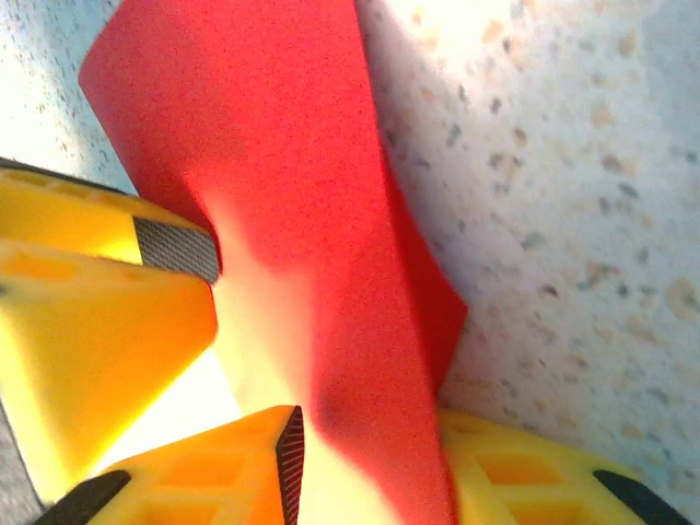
distance from camera to pixel (152,248) - 11.5cm
depth difference (pixel (141,188) farther than pixel (613,387)) - 7.0cm
camera-to-pixel (265,254) distance - 10.0cm
further back: pixel (36,93) or pixel (173,123) - pixel (36,93)
distance camera to pixel (561,194) - 6.0cm
d(pixel (152,248), pixel (561,194)) - 10.0cm
